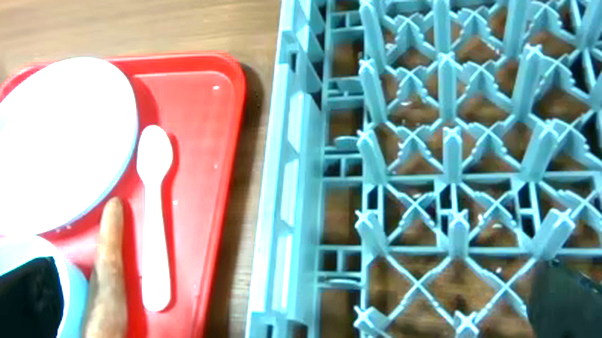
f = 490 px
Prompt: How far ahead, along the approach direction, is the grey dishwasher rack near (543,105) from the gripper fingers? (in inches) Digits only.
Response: 10.6

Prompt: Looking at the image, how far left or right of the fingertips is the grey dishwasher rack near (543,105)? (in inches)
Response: right by 7.4

